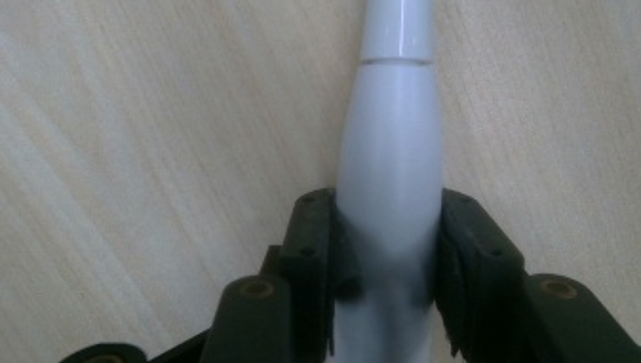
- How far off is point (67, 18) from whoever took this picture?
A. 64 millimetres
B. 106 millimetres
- B
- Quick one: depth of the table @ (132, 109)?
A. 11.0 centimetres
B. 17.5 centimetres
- A
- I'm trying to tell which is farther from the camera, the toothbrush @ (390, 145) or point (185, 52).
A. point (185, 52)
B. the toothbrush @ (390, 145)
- A
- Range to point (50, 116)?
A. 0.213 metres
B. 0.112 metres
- B
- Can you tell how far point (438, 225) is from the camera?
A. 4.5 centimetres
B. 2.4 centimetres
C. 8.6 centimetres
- C
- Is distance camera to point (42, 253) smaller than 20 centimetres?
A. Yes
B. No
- A
